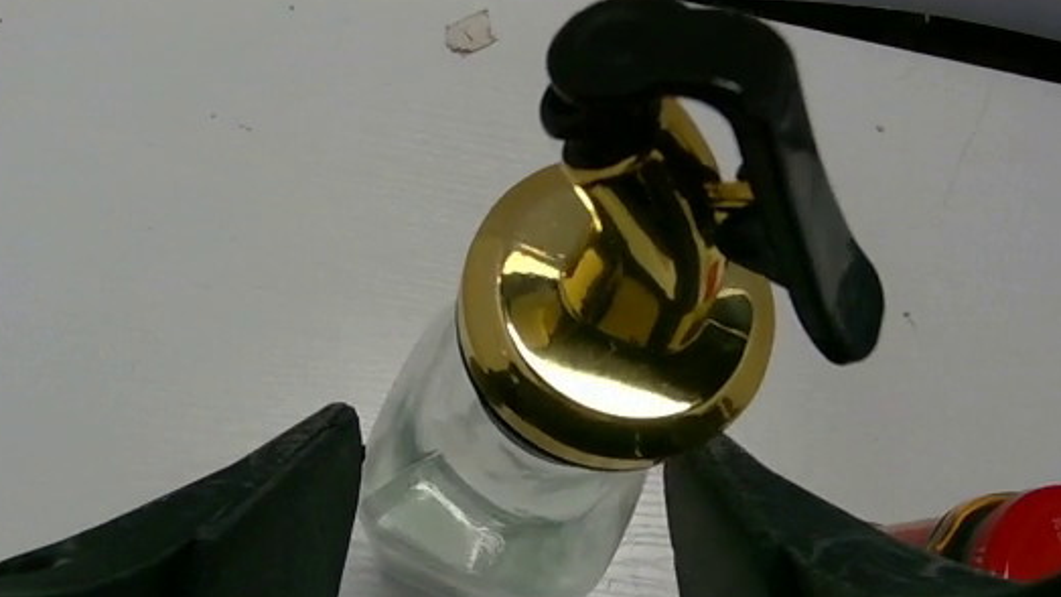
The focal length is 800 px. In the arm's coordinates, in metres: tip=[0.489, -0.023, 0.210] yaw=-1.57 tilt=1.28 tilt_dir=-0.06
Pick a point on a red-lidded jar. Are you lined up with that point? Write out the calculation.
Red-lidded jar: pixel (1033, 535)
Where the gripper would land if lowered vertically: (510, 424)
Error right in the picture ≈ 0.159 m
Error up in the picture ≈ -0.008 m
Picture right, in the arm's axes = (cos(yaw), sin(yaw)) = (cos(-1.57), sin(-1.57)) = (0.001, -1.000)
Picture up, in the arm's axes = (-sin(yaw), cos(yaw)) = (1.000, 0.001)
Move = error right · picture right + error up · picture up = 0.159 · (0.001, -1.000) + (-0.008) · (1.000, 0.001) = (-0.008, -0.159) m
Goal = tip + move = (0.489, -0.023) + (-0.008, -0.159) = (0.481, -0.182) m
Distance to move = √((-0.008)² + (-0.159)²) = 0.159 m
Lined up (within 0.02 m)? 0.159 ≥ 0.02, so no
